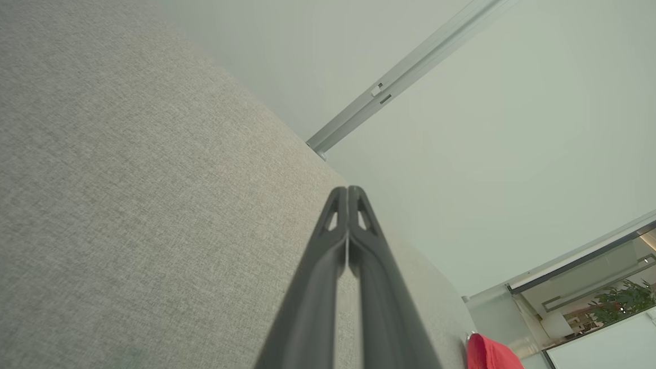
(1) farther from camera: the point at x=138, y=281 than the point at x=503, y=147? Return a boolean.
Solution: false
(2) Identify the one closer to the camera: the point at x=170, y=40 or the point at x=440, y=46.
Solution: the point at x=170, y=40
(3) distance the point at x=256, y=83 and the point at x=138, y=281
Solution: ~62.9 centimeters
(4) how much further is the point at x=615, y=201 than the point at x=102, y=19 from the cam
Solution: ~61.6 centimeters
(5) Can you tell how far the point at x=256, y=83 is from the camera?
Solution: ~70.1 centimeters
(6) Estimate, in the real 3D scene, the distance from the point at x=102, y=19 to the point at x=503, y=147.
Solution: ~90.5 centimeters
